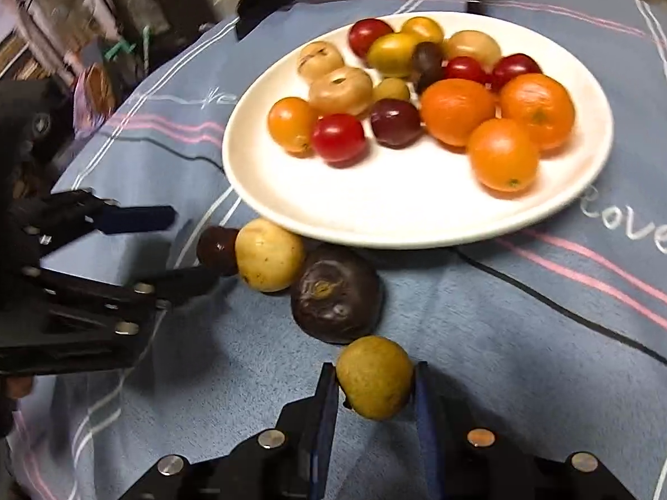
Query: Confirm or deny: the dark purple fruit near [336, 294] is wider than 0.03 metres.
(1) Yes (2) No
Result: (1) Yes
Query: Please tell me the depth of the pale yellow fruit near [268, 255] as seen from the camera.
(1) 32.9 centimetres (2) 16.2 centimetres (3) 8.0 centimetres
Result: (2) 16.2 centimetres
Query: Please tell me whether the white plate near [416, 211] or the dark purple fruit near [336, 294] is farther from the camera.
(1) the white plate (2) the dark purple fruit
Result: (1) the white plate
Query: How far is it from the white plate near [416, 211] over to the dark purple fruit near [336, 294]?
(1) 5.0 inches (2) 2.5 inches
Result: (2) 2.5 inches
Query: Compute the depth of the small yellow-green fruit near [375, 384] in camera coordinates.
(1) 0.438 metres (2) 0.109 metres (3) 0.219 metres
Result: (2) 0.109 metres
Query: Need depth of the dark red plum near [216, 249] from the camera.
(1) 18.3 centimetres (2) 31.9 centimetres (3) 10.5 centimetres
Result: (1) 18.3 centimetres
